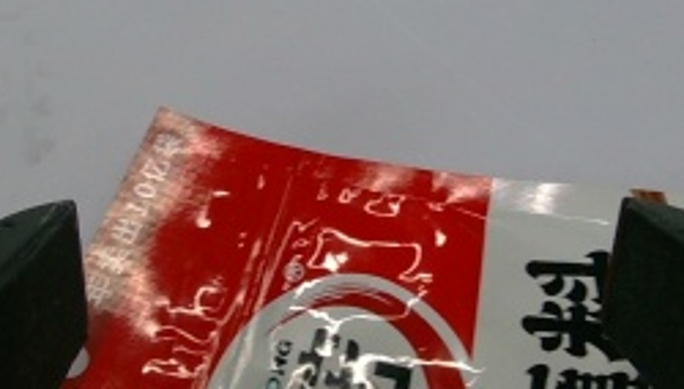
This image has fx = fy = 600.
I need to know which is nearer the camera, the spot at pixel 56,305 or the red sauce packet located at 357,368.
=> The spot at pixel 56,305
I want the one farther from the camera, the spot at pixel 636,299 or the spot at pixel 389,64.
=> The spot at pixel 389,64
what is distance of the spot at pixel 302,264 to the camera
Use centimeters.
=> 16.2 cm
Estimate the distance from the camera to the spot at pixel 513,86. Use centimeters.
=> 19.8 cm
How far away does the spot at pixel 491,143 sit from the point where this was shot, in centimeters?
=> 18.6 cm
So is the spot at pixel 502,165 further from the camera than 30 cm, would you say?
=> Nope
